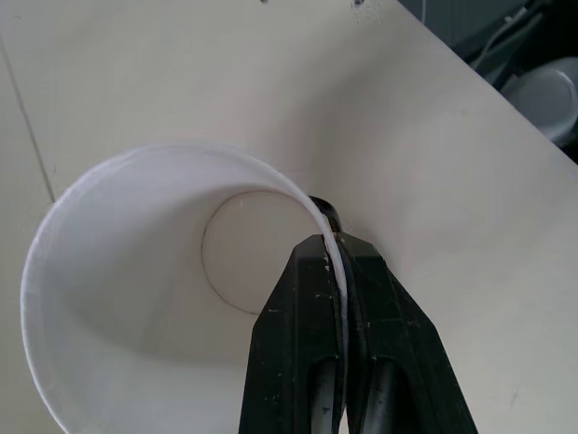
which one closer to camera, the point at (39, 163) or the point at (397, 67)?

The point at (397, 67).

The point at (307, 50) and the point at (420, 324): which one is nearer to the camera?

The point at (420, 324).

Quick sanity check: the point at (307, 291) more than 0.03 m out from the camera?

Yes.

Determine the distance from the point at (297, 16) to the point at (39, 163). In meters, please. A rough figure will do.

Roughly 0.29 m.

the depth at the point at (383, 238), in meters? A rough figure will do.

Roughly 0.27 m.

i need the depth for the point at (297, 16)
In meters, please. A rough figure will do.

Roughly 0.35 m.

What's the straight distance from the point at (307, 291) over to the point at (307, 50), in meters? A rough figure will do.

Roughly 0.32 m.

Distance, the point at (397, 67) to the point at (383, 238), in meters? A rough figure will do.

Roughly 0.15 m.

